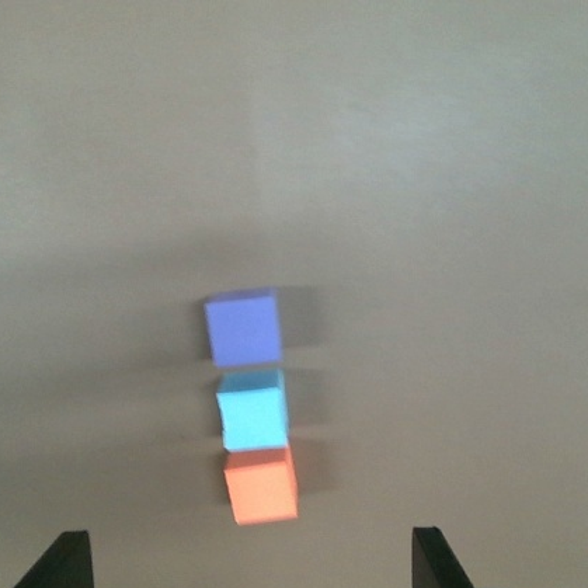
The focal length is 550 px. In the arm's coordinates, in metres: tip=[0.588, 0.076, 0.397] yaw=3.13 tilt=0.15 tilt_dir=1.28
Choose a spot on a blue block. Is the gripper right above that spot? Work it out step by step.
Blue block: pixel (249, 396)
Spot straight below the gripper: (289, 297)
Offset right in the image ≈ -0.038 m
Offset up in the image ≈ -0.085 m
Image right, in the arm's axes = (cos(yaw), sin(yaw)) = (cos(3.13), sin(3.13)) = (-1.000, 0.012)
Image up, in the arm's axes = (-sin(yaw), cos(yaw)) = (-0.012, -1.000)
Move = offset right * image right + offset up * image up = -0.038 * (-1.000, 0.012) + (-0.085) * (-0.012, -1.000) = (0.039, 0.085) m
Target = tip + move = (0.588, 0.076) + (0.039, 0.085) = (0.627, 0.161) m
Length of the move = sqrt(0.039^2 + 0.085^2) = 0.094 m
Lined up (within 0.02 m)? 0.094 >= 0.02, so no
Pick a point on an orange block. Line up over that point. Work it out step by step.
Orange block: pixel (261, 480)
Spot straight below the gripper: (289, 297)
Offset right in the image ≈ -0.029 m
Offset up in the image ≈ -0.176 m
Image right, in the arm's axes = (cos(yaw), sin(yaw)) = (cos(3.13), sin(3.13)) = (-1.000, 0.012)
Image up, in the arm's axes = (-sin(yaw), cos(yaw)) = (-0.012, -1.000)
Move = offset right * image right + offset up * image up = -0.029 * (-1.000, 0.012) + (-0.176) * (-0.012, -1.000) = (0.031, 0.176) m
Target = tip + move = (0.588, 0.076) + (0.031, 0.176) = (0.619, 0.252) m
Length of the move = sqrt(0.031^2 + 0.176^2) = 0.179 m
Lined up before the move (within 0.02 m)? 0.179 >= 0.02, so no
